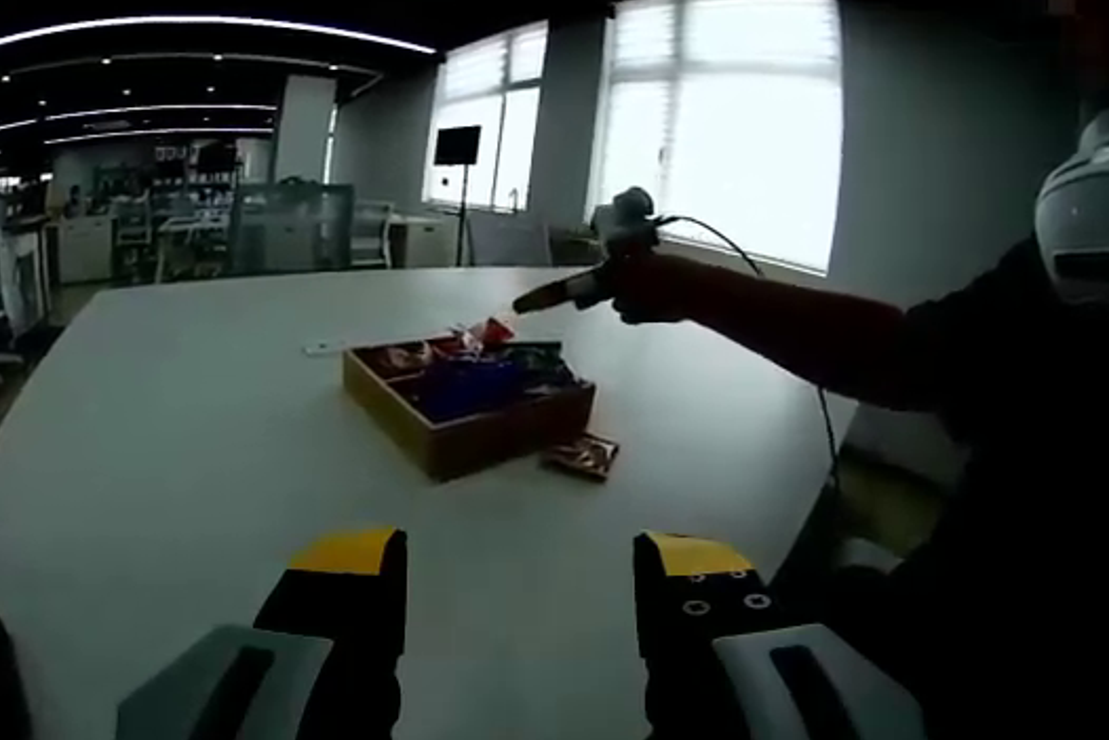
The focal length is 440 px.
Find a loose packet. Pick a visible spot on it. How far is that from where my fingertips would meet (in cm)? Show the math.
Where the fingertips would meet: pixel (505, 501), depth ≈ 12.4 cm
Loose packet: pixel (585, 454), depth ≈ 40.0 cm
Forward = object depth - fingertip depth = 40.0 - 12.4 = 27.6 cm
Right of the fingertips ≈ 6.9 cm
Down from the fingertips ≈ 6.5 cm
Total distance = √(forward² + right² + down²) = √(27.6² + 6.9² + 6.5²) = 29.2 cm
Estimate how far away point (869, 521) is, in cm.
129.3
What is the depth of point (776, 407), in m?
0.556
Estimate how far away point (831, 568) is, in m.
0.350
